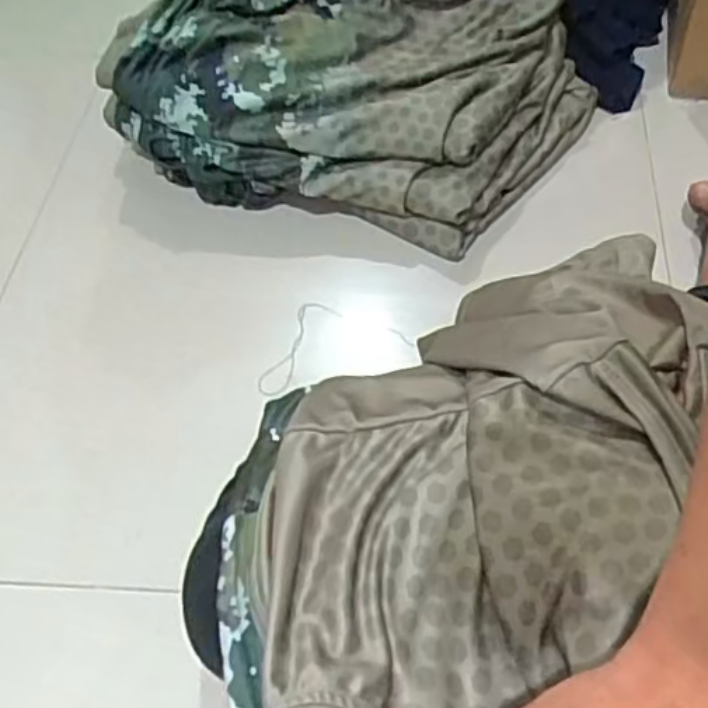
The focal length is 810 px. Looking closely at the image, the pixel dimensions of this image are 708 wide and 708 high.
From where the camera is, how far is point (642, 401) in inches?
15.75

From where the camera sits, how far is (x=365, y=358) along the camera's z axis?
2.243ft

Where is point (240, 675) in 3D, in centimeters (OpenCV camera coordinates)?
(-5.8, 16.6, 43.6)

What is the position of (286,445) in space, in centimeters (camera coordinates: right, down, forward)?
(-3.7, 5.1, 46.4)

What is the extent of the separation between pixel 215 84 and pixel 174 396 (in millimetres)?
264

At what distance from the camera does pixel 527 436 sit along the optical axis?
1.354 ft

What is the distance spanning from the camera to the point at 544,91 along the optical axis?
2.515 ft

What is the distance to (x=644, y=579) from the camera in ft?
1.162

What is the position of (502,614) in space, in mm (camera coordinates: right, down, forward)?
(71, 123, 384)

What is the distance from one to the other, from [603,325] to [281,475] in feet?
0.647

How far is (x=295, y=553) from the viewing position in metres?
0.427

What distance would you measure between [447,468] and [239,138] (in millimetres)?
392

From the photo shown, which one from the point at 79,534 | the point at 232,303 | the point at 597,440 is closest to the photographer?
the point at 597,440

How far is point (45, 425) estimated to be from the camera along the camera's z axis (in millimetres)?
661

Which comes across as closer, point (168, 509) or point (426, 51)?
point (168, 509)

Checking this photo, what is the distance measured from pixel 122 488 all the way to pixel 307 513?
24.3 cm

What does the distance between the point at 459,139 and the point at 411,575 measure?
415 millimetres

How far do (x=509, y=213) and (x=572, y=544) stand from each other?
0.432m

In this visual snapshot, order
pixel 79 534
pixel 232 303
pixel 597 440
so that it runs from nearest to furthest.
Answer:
pixel 597 440 → pixel 79 534 → pixel 232 303

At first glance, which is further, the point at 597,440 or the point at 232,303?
the point at 232,303

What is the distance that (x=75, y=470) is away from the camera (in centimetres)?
64.1

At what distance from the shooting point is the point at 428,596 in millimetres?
406
